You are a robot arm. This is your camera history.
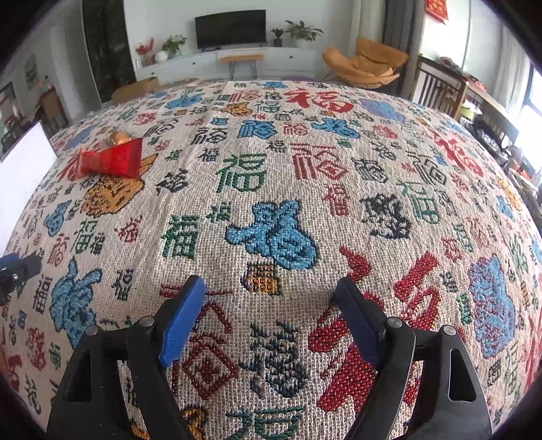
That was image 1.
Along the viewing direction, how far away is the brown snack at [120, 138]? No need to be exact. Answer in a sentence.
I'd say 206 millimeters.
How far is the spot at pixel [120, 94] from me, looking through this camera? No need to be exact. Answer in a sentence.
The depth is 1711 millimeters.
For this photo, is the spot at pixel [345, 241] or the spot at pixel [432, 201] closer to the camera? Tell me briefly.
The spot at pixel [345, 241], it seems.
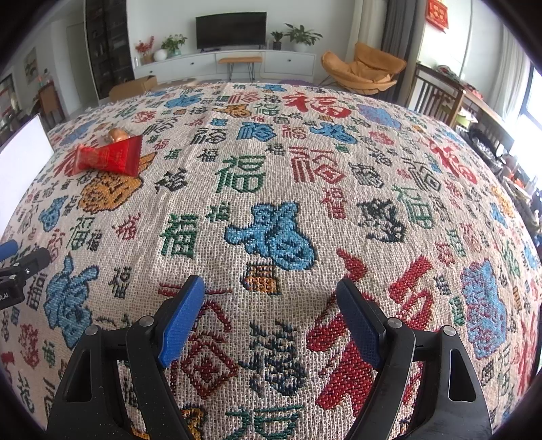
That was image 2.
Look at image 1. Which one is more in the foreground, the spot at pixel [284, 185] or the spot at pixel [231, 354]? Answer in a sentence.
The spot at pixel [231, 354] is closer.
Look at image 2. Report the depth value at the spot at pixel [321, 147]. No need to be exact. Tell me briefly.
Around 208 millimeters.
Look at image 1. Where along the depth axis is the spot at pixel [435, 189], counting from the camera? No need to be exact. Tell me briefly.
About 165 millimeters from the camera.
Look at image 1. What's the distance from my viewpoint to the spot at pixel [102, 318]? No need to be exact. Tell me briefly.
Close to 95 millimeters.
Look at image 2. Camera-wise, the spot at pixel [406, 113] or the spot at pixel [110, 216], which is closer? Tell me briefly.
The spot at pixel [110, 216].
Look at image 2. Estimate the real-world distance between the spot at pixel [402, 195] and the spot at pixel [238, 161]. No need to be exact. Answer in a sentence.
The distance is about 161 millimeters.
